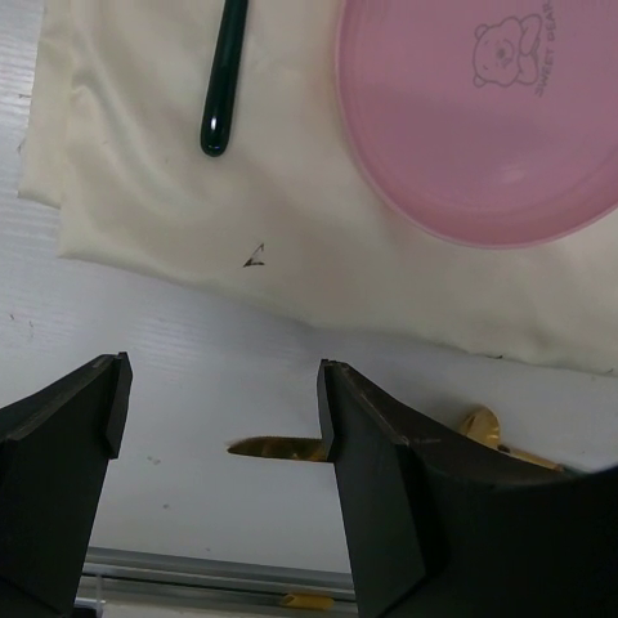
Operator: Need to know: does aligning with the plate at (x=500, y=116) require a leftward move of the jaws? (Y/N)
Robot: N
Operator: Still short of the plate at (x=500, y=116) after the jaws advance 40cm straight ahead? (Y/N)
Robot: N
